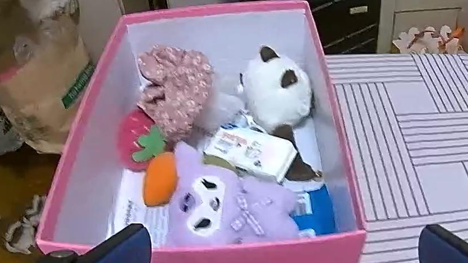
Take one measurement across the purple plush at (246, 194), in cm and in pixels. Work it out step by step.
Actual span ≈ 9.3 cm
Edge pixels: (173, 194), (295, 194)
Span in pixels = 295 - 173 = 122 px
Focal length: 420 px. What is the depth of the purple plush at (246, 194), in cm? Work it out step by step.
Distance from the camera = focal length * actual span / span in pixels = 420 * 9.3 / 122 = 32.0 cm
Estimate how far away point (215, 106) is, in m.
0.40
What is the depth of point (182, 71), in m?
0.36
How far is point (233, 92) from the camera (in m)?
0.41
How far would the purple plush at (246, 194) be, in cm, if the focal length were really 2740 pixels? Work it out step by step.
Distance from the camera = focal length * actual span / span in pixels = 2740 * 9.3 / 122 = 208.9 cm
